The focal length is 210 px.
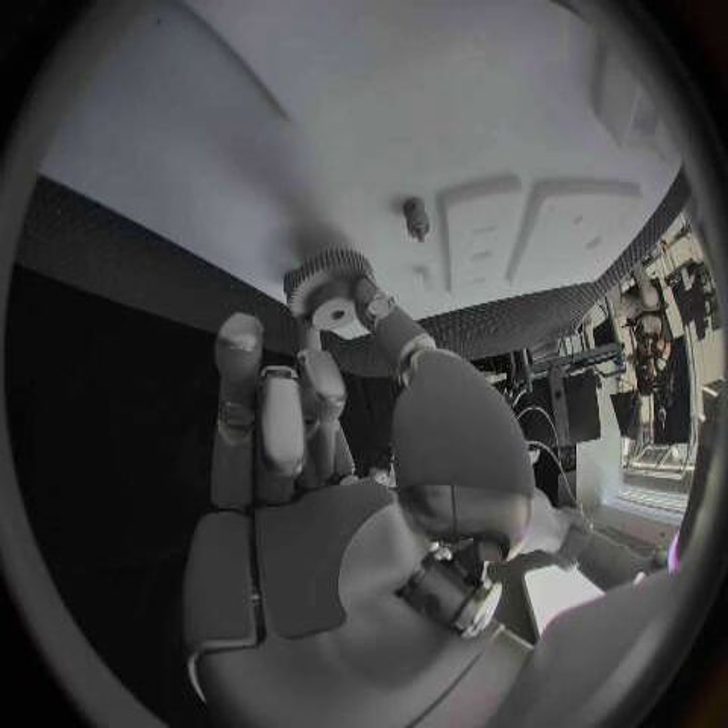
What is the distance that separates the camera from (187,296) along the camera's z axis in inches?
6.33

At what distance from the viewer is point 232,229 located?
0.106 metres

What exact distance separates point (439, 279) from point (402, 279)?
37 mm

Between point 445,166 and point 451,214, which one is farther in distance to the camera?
point 451,214

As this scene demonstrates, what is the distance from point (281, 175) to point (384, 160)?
5.1 cm

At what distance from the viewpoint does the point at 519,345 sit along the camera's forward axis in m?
0.457

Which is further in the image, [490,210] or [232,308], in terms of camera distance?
[232,308]

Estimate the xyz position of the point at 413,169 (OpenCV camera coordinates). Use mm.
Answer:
(28, -79, 84)

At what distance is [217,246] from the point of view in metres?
0.115

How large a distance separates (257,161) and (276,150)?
11mm

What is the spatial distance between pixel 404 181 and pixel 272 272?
0.116m

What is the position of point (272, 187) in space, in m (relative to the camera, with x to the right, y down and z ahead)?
(-0.045, -0.074, 0.087)

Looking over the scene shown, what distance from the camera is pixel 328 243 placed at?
0.434 feet

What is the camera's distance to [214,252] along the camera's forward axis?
119mm

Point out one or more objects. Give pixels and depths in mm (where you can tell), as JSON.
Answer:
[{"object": "small toothed gear", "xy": [328, 290]}, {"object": "board", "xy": [455, 91]}, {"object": "short peg", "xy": [413, 217], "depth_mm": 102}]

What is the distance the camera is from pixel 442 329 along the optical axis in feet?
1.066

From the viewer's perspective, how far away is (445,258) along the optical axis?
152 mm

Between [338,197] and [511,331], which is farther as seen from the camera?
[511,331]
